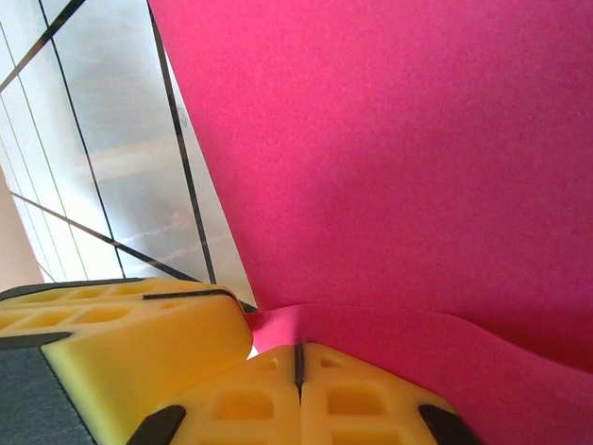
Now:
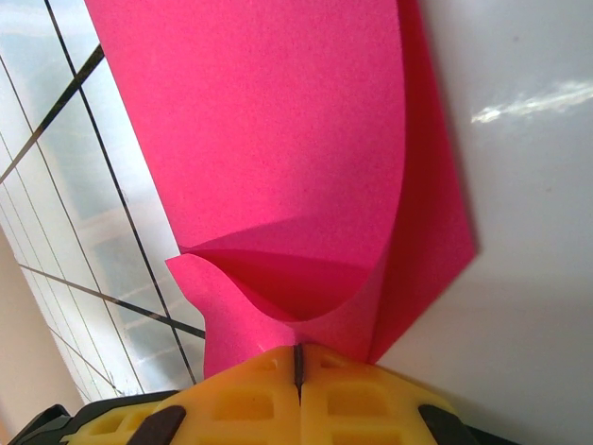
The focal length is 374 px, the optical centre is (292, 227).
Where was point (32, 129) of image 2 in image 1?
[47, 25]
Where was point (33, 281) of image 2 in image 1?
[26, 213]
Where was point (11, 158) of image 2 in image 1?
[14, 63]
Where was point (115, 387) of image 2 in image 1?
hidden
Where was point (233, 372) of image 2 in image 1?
on the gripper
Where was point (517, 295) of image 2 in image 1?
out of view
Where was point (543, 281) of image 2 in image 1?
out of view
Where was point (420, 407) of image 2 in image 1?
on the gripper
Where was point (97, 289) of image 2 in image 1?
[106, 232]
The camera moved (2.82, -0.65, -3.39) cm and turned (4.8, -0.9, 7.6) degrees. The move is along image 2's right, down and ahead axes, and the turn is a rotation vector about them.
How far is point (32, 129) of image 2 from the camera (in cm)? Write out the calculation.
Same point in image 1: (47, 25)
Lens distortion: small
With the camera's turn undone = (47, 25) rotated by (-4.8, 0.9, -7.6) degrees = (43, 97)
Disparity in y = 97 - 129 = -32 px
Pixels from centre = 97 - 227 = -130 px
Depth = (focal length * move down - pixels from centre * move ahead) / disparity = (374 * (-0.65) - (-130) * (-3.39)) / (-32) = (-243.1 - 440.7) / (-32) = -683.8 / (-32) = 21.4 cm
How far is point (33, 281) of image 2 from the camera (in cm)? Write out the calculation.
Same point in image 1: (26, 213)
Lens distortion: small
With the camera's turn undone = (26, 213) rotated by (-4.8, 0.9, -7.6) degrees = (36, 279)
Disparity in x = 36 - 33 = 3 px, too small to triangulate
Estimated depth ≈ 47.6 cm
